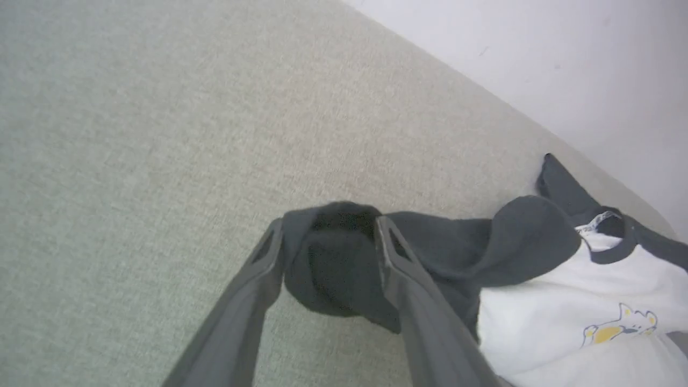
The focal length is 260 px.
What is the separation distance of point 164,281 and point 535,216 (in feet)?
0.805

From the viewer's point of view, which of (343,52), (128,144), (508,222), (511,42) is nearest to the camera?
(128,144)

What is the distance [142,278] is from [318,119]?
0.150 m

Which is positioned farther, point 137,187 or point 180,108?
point 180,108

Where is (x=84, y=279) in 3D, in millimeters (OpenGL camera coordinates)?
(-125, -45, -125)

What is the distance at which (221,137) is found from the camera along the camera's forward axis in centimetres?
17.3

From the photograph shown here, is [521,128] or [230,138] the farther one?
[521,128]

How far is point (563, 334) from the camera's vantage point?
7.25 inches

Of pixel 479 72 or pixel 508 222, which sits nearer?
pixel 508 222

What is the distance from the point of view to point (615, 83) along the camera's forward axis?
0.447m

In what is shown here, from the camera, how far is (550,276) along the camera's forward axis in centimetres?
20.2

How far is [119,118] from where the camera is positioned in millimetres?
156

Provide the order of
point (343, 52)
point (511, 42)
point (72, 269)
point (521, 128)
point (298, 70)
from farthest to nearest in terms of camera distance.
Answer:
point (511, 42) → point (521, 128) → point (343, 52) → point (298, 70) → point (72, 269)

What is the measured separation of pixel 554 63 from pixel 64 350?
2.211ft

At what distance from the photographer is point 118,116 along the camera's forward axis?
157 millimetres

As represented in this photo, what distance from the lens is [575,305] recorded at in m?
0.187

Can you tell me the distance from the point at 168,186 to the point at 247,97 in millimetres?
82

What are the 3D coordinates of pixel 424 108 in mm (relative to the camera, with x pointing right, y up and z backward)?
(85, 80, -268)

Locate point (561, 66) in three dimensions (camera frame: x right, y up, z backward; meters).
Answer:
(0.392, 0.216, -0.453)

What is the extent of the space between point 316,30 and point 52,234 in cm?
25.7

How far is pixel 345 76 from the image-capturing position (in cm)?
24.4

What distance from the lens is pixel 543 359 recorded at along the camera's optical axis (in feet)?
0.579

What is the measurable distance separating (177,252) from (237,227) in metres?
0.033
